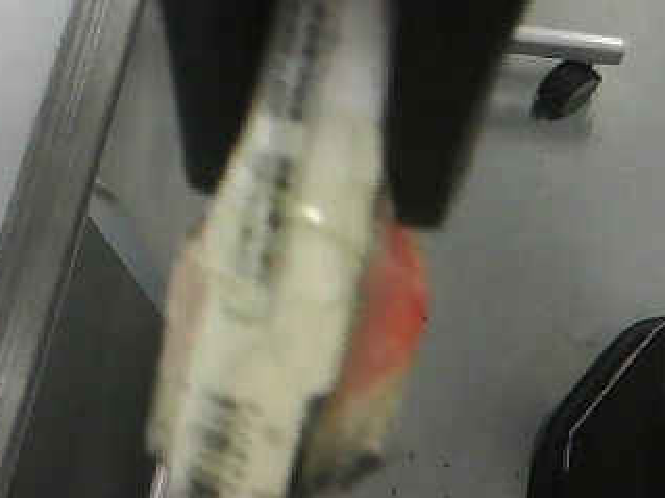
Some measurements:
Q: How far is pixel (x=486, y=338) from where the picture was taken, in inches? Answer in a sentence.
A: The camera sees pixel (x=486, y=338) at a depth of 44 inches.
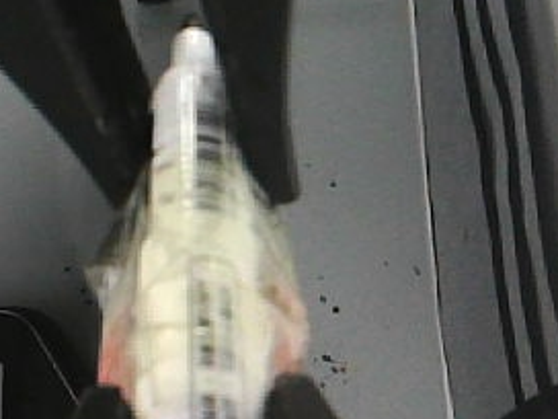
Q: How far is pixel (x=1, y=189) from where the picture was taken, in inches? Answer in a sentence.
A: The camera sees pixel (x=1, y=189) at a depth of 47 inches.
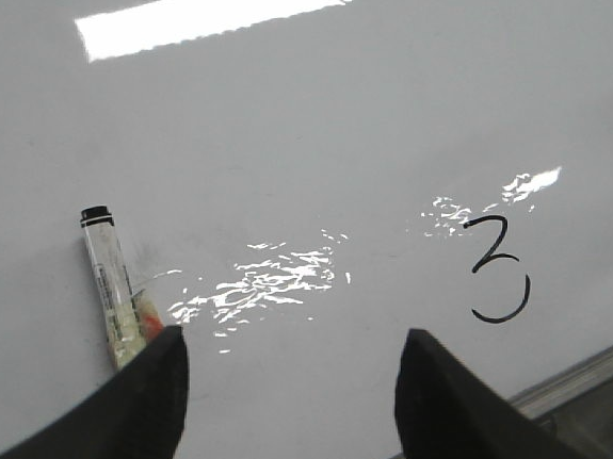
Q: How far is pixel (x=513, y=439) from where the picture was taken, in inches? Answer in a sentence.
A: The camera sees pixel (x=513, y=439) at a depth of 3 inches.
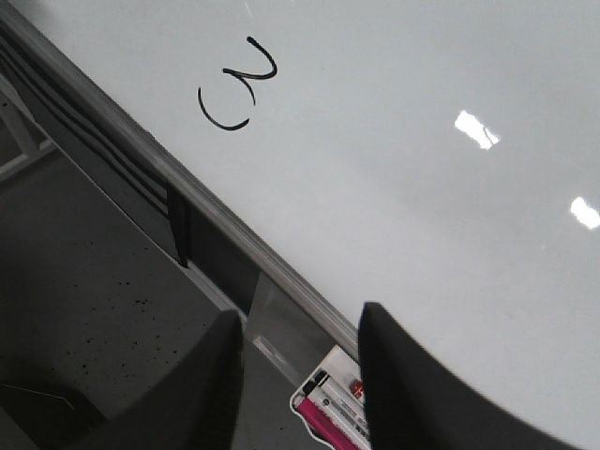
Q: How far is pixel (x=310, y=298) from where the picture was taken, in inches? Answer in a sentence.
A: The camera sees pixel (x=310, y=298) at a depth of 14 inches.
